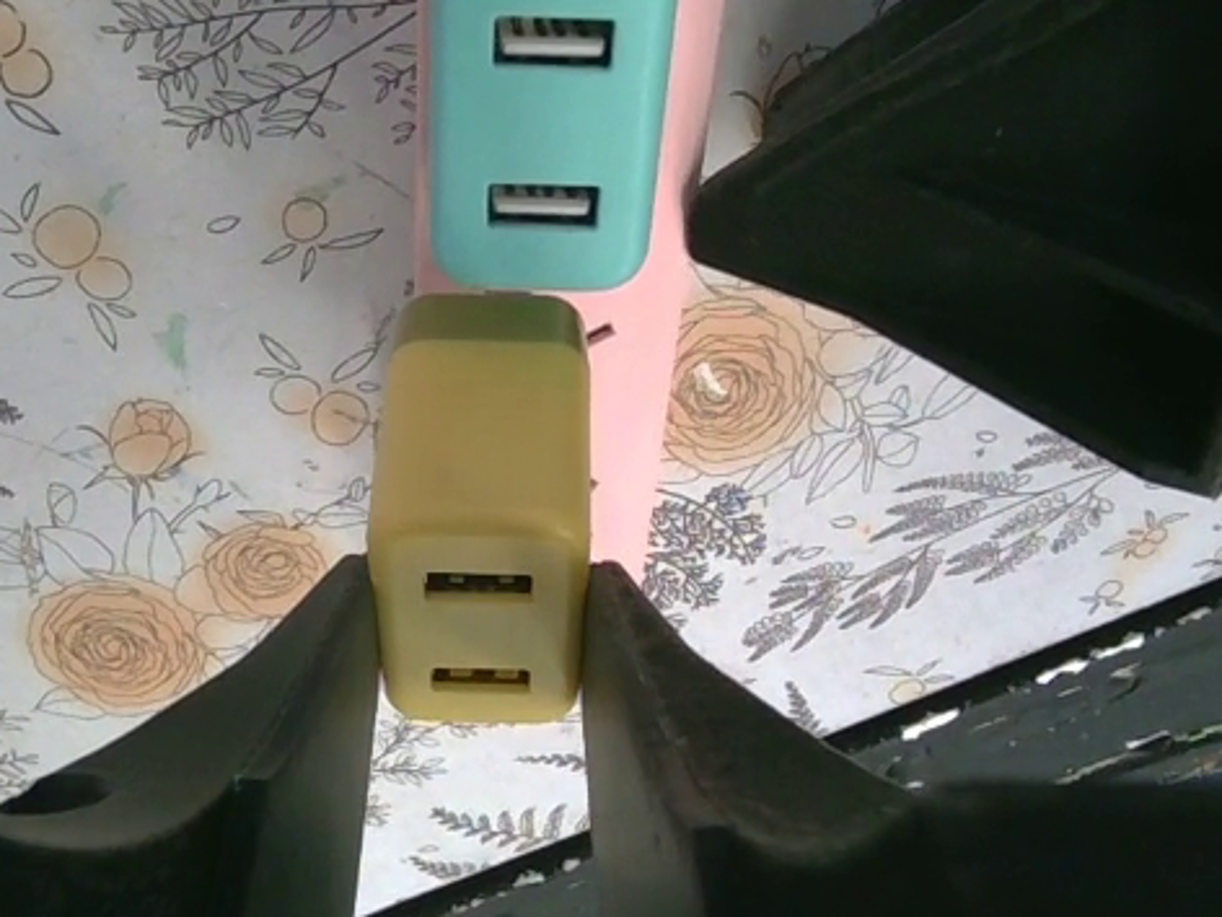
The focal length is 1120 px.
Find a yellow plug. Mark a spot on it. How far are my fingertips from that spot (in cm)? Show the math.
Where the fingertips would meet: pixel (484, 574), depth ≈ 14.9 cm
Yellow plug: pixel (475, 540), depth ≈ 12.4 cm
Forward = object depth − fingertip depth = 12.4 − 14.9 = -2.5 cm
Right of the fingertips ≈ -0.1 cm
Down from the fingertips ≈ -0.7 cm
Straight-line distance = √(forward² + right² + down²) = √((-2.5)² + (-0.1)² + (-0.7)²) = 2.6 cm
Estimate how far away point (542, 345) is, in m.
0.141
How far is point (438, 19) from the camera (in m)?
0.115
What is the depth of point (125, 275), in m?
0.206
